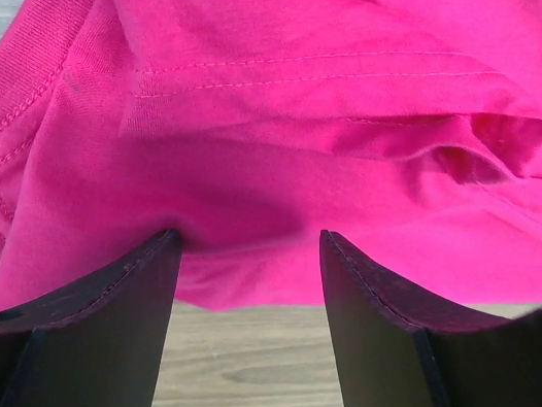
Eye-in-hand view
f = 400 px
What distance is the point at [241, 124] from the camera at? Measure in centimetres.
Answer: The depth is 13.9 cm.
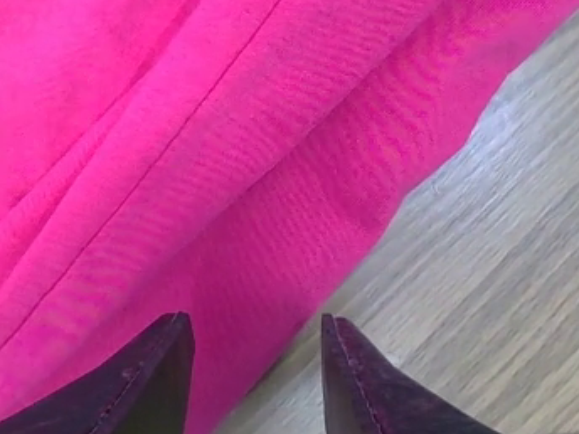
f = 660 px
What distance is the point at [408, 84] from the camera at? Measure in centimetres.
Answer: The depth is 15.2 cm.
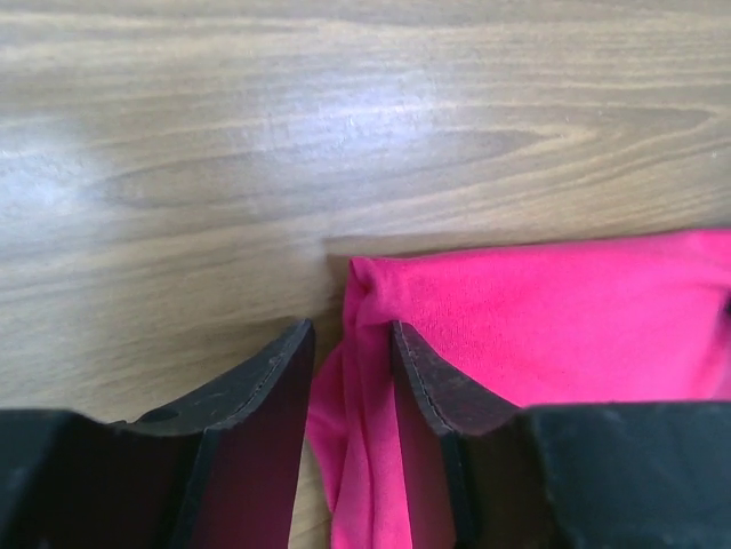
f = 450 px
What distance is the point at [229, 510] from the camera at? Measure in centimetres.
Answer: The depth is 6.8 cm.
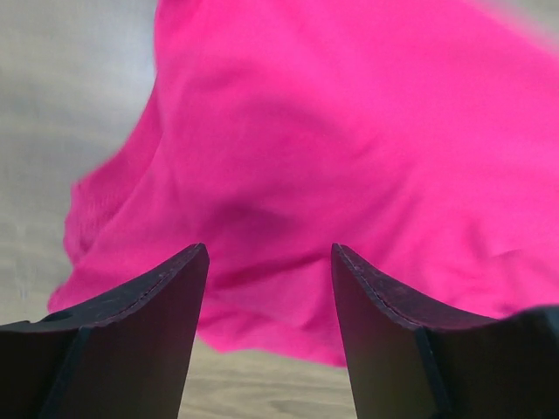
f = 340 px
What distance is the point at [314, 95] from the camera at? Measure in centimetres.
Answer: The depth is 16.2 cm.
